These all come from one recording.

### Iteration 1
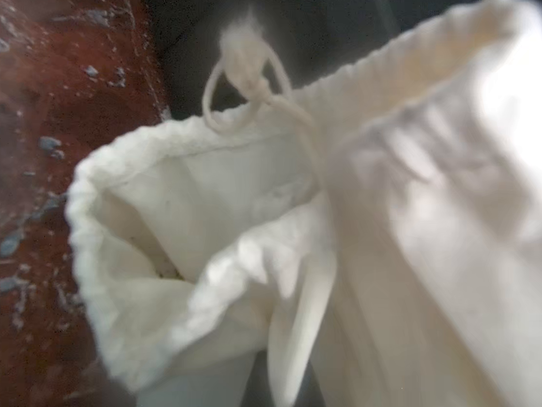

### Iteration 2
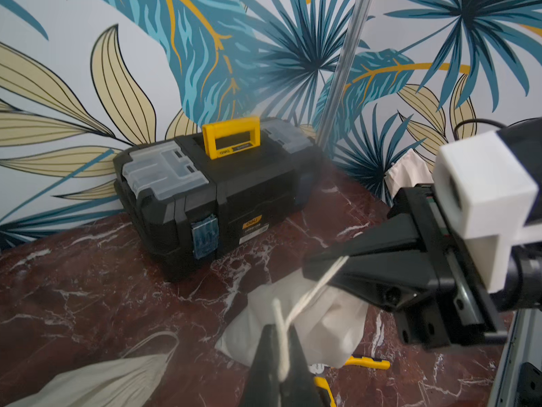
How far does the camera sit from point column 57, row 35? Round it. 0.33 m
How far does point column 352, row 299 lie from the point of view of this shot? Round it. 0.18 m
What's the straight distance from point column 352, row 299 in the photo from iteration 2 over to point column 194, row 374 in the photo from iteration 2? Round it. 0.31 m
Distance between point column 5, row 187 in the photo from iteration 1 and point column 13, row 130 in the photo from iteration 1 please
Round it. 0.02 m
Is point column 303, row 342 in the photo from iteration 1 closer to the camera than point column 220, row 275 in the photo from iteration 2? yes
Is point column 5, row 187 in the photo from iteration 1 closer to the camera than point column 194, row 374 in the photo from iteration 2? yes
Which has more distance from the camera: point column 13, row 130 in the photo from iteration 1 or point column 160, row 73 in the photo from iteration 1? point column 160, row 73 in the photo from iteration 1
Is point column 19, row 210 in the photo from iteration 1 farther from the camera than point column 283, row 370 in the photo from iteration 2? yes
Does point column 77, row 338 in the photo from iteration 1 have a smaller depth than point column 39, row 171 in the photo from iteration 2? yes
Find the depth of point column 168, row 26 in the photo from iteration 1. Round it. 0.15 m
